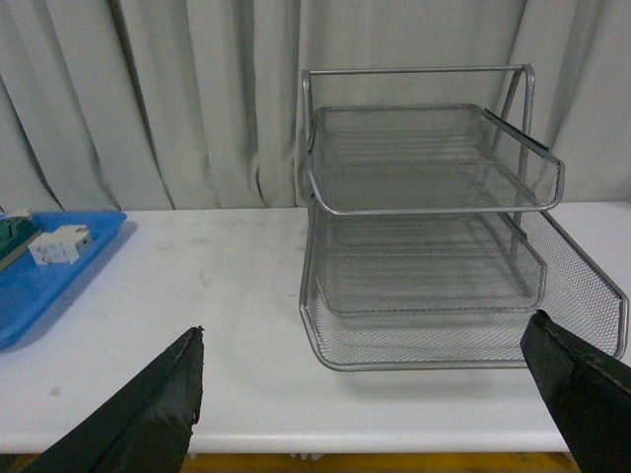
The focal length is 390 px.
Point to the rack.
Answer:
(433, 208)

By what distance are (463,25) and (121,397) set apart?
26.15 inches

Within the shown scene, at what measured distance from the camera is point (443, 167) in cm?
69.4

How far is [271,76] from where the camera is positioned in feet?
1.98

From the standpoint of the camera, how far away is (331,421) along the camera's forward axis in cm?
37.2

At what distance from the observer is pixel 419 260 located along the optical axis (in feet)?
1.94

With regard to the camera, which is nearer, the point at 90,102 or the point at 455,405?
the point at 455,405

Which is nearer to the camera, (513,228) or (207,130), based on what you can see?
(513,228)

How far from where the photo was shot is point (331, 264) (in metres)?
0.59

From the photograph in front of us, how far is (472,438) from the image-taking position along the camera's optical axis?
1.149ft

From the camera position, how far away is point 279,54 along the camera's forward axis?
0.59 metres

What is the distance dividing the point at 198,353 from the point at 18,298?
0.60 metres

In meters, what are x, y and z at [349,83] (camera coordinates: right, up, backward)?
(0.053, 0.252, -0.623)

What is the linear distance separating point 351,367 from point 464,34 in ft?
1.76

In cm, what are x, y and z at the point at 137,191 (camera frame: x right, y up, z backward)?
(-33.6, 9.4, -73.6)

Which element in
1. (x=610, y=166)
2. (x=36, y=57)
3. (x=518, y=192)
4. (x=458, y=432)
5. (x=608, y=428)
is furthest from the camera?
(x=610, y=166)

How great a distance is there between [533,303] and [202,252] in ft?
1.56

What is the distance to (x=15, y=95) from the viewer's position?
2.044 feet
